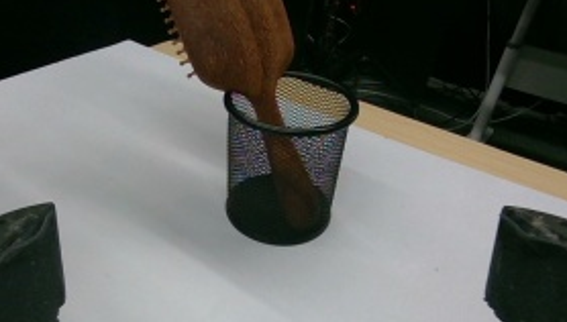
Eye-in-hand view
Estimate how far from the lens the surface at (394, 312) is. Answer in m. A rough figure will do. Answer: about 0.28 meters
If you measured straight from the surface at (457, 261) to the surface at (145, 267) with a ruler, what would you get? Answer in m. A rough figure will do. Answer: about 0.22 meters
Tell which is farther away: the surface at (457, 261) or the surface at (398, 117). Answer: the surface at (398, 117)
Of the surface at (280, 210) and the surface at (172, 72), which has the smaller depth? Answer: the surface at (280, 210)
